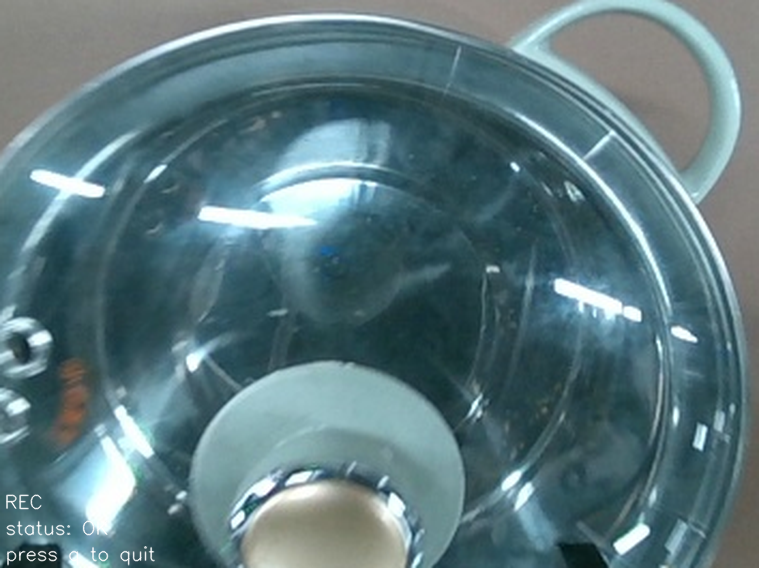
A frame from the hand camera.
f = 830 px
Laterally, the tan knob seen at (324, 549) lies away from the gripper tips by 2 millimetres to the right.
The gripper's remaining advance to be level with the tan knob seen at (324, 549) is 13 millimetres.
